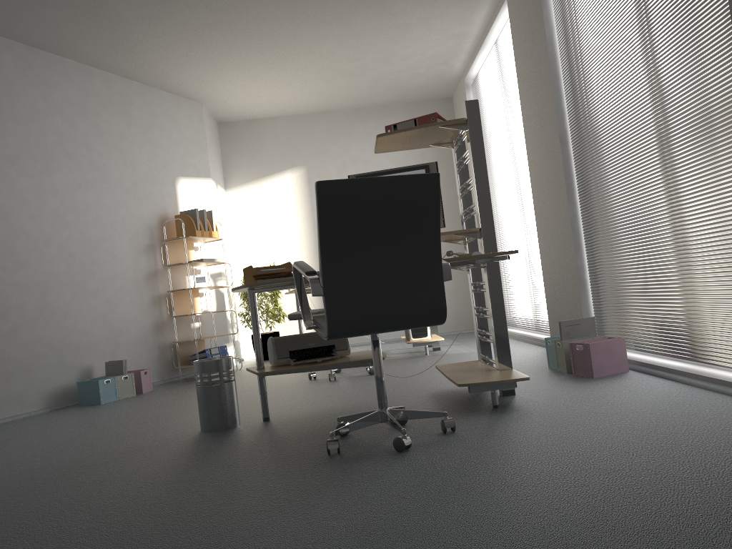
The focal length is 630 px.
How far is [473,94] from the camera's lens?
720 centimetres

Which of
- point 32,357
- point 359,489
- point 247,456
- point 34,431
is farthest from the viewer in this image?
point 32,357

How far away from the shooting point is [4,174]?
491 cm

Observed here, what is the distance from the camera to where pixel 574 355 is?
3.67m

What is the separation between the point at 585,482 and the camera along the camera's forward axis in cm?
181

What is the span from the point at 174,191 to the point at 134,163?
1.85ft

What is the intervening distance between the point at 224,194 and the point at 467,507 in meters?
6.68

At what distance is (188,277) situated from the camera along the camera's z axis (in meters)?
6.09

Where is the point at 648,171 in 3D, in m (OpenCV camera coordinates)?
(1.50, -0.55, 3.36)

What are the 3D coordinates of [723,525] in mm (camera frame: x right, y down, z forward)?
(799, 561, 1415)

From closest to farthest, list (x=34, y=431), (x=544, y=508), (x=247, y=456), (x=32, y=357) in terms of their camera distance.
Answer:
(x=544, y=508) < (x=247, y=456) < (x=34, y=431) < (x=32, y=357)

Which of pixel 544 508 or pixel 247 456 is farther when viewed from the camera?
pixel 247 456

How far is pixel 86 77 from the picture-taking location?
5.74 meters

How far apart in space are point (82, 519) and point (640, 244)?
9.99 feet

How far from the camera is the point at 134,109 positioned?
623 centimetres

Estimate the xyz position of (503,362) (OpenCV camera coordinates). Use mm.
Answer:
(716, 459, 3298)

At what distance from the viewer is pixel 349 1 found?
16.9 ft

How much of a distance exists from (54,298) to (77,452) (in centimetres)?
238

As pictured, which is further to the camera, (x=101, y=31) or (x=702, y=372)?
(x=101, y=31)

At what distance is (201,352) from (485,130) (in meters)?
3.78

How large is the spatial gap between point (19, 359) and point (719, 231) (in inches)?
187

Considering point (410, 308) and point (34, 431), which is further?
point (34, 431)

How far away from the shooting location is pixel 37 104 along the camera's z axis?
17.2 ft
